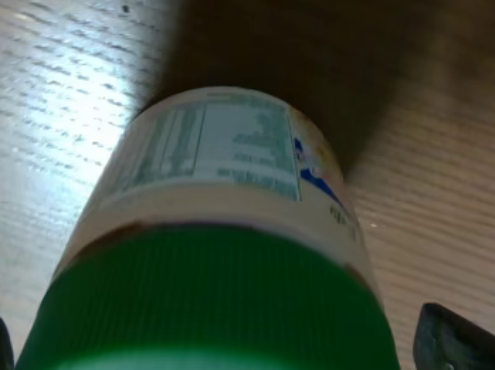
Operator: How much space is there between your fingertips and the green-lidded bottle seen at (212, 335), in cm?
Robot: ~4.2 centimeters
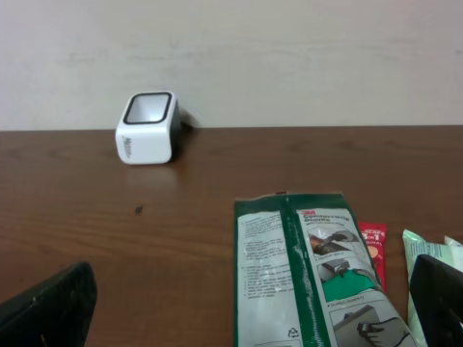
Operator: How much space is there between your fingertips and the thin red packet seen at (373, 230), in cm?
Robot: ~28.2 centimeters
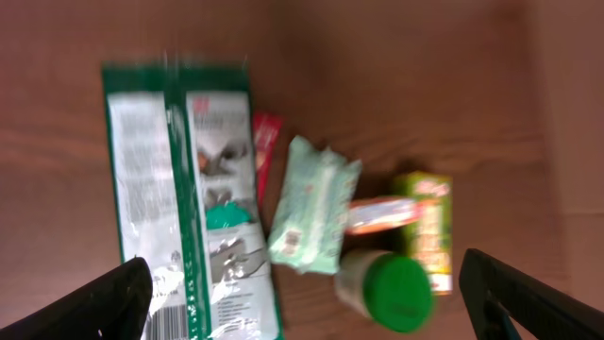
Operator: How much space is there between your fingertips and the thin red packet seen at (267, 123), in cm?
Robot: ~24.9 centimeters
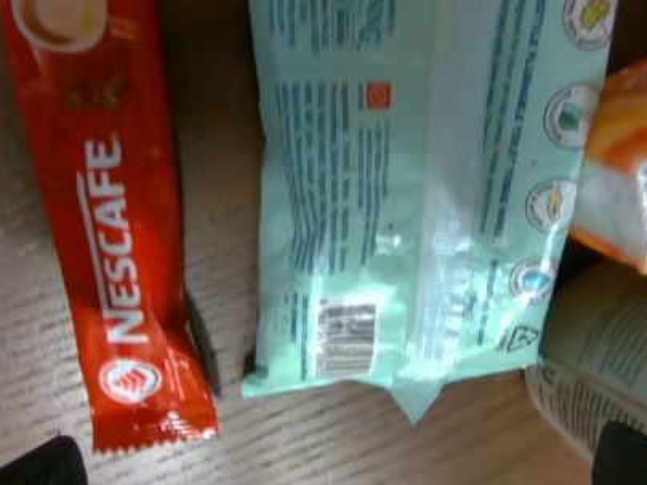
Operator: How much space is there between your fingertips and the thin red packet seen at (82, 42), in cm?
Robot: ~9.5 centimeters
